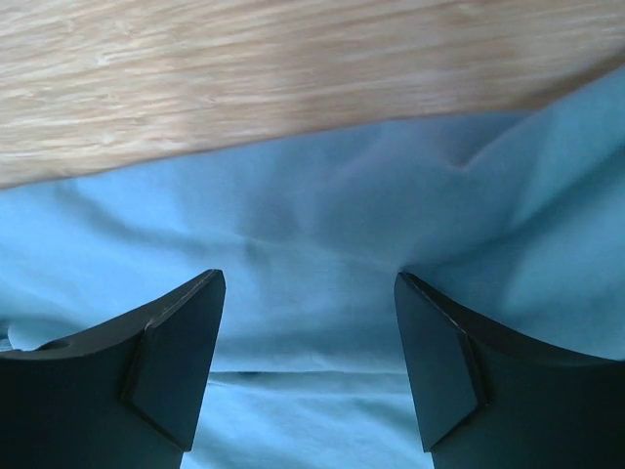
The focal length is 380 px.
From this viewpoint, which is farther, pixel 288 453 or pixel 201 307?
pixel 288 453

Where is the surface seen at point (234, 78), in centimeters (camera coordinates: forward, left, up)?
(15.2, 3.2, 6.2)

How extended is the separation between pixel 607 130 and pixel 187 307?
0.13 m

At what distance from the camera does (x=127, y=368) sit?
74 millimetres

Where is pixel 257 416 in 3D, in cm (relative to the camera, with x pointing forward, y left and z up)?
(20.9, 3.1, -10.0)

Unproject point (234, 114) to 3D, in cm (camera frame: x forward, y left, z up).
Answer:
(15.8, 3.3, 4.9)

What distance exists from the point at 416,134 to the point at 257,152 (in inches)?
2.56

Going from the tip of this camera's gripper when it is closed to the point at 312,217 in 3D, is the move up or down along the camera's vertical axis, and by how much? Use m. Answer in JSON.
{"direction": "up", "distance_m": 0.025}

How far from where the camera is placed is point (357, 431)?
186mm

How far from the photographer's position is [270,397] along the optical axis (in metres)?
0.20

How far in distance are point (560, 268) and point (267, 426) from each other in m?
0.17

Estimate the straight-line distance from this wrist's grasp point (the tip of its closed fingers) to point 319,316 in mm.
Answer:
28

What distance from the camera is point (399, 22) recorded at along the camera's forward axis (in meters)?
0.12

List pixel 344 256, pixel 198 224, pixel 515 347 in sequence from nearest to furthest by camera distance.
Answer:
1. pixel 515 347
2. pixel 344 256
3. pixel 198 224

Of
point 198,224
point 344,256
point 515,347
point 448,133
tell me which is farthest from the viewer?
point 198,224

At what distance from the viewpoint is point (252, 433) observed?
0.22 metres

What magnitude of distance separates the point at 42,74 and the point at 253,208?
0.13 meters

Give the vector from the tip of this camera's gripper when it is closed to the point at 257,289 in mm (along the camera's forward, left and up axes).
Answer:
(28, 23, -8)

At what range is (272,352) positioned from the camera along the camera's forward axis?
0.18 metres

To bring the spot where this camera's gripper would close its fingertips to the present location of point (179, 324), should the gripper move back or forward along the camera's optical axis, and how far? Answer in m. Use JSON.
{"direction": "back", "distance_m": 0.049}

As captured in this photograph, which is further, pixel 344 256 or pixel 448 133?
pixel 344 256

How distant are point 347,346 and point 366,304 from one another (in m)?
0.02

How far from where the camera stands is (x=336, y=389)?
0.18 metres

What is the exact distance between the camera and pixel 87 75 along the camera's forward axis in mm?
179

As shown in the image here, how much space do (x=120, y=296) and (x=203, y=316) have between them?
0.414 ft

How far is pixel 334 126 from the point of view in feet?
0.47

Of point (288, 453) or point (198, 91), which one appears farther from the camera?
point (288, 453)
